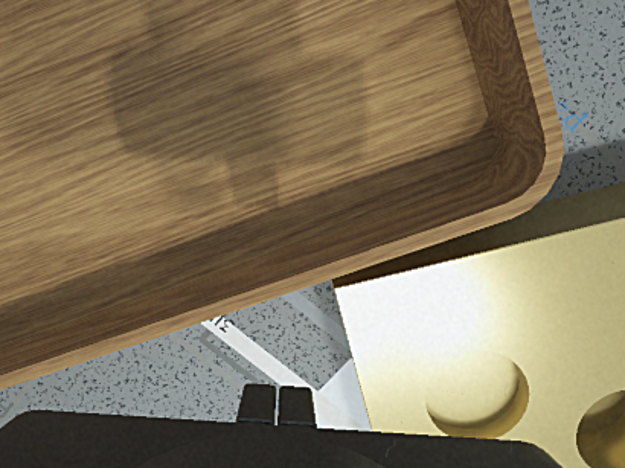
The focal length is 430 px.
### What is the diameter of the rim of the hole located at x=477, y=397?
5 cm

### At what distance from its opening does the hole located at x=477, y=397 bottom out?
1 cm

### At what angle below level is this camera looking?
75°

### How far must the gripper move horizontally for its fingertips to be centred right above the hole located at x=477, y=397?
10 cm

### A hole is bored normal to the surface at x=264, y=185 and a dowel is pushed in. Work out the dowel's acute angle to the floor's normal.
0°

